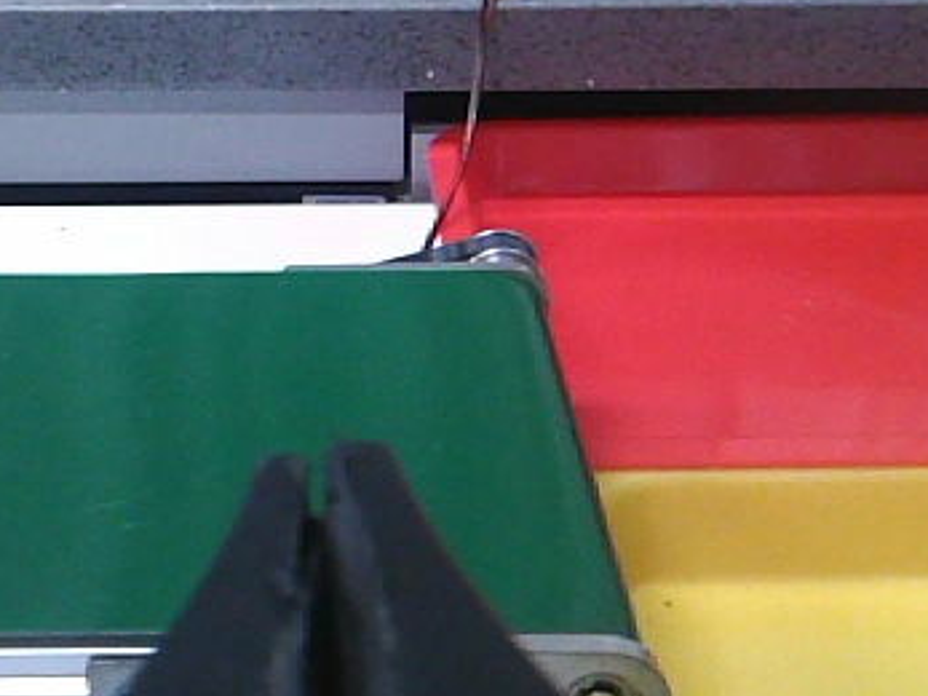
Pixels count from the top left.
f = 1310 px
In camera terms, does the TCP go up or down to point at the yellow plastic tray near (921, 659)?
=> To line up on the yellow plastic tray near (921, 659), the camera view shows the gripper should go down.
Test item: indicate whether the red plastic tray near (784, 290) is located left or right of the gripper.
=> Measured against the claw, the red plastic tray near (784, 290) lies right.
how far do the fingers have to go forward to get to the yellow plastic tray near (921, 659)
Give it in mm.
=> Counting only the direction the gripper points, the yellow plastic tray near (921, 659) is ahead of the jaw tips by 184 millimetres.
The yellow plastic tray near (921, 659) sideways from the fingers: how far in mm?
=> The lateral offset of the yellow plastic tray near (921, 659) from the gripper fingertips is 154 millimetres right.
